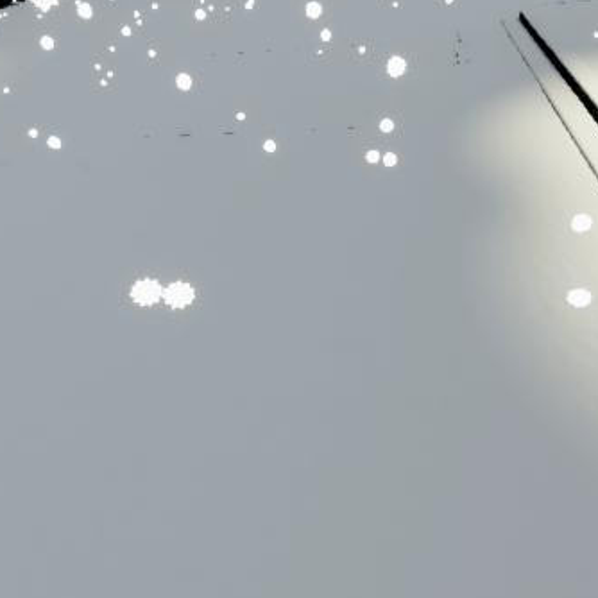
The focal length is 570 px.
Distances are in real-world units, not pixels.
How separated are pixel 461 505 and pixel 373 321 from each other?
197 cm

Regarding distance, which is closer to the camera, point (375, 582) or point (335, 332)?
point (375, 582)

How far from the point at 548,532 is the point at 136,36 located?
18.7m

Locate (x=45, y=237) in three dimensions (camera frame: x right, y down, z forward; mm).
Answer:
(-3026, -694, 7101)

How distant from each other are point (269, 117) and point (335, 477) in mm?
7885

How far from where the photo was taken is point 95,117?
11.3m

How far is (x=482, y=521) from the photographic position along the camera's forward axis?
320 cm

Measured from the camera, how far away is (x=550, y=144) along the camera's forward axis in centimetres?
798

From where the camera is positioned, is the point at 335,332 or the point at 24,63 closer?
the point at 335,332

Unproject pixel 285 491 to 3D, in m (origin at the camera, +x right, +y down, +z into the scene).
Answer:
(-0.08, 1.24, 3.56)

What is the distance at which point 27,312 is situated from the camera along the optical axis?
5701 millimetres

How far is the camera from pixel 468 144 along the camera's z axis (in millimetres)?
8279

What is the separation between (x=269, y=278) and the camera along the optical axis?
5758 mm

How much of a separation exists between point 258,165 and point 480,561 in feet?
21.3

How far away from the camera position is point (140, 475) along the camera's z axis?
3792 mm

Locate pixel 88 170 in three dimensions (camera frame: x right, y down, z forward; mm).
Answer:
(-3106, -1842, 8867)

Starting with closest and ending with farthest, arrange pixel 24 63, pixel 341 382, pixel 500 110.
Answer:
1. pixel 341 382
2. pixel 500 110
3. pixel 24 63

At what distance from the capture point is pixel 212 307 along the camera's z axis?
17.8ft

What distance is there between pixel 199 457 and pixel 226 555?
0.81 m

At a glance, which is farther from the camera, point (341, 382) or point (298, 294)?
point (298, 294)

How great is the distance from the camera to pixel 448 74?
11.4 metres

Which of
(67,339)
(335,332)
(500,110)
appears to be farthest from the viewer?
(500,110)

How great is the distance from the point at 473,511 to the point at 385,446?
72 centimetres
